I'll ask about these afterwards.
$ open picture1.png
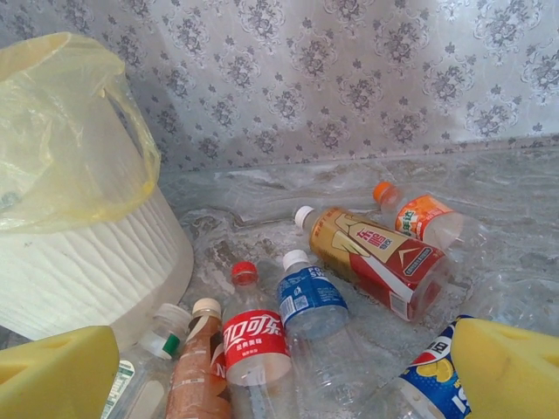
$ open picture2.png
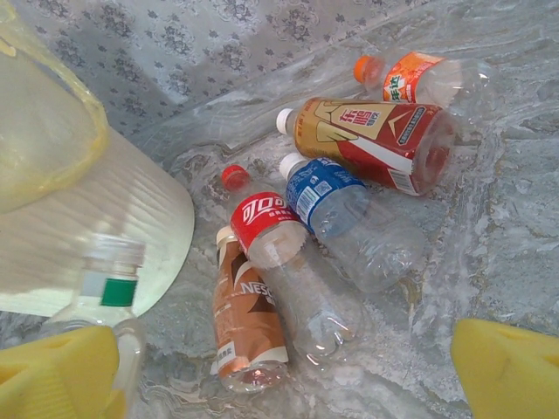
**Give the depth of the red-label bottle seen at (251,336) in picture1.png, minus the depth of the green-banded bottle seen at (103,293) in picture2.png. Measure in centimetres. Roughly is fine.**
8

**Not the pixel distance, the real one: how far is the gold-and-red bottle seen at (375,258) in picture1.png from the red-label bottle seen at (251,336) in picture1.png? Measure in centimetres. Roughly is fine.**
14

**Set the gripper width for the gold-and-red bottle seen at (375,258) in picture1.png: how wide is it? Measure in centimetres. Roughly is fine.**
7

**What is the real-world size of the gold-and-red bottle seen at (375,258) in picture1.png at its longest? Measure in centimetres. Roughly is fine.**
18

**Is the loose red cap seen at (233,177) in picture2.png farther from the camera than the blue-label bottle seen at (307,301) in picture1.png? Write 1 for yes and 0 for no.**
1

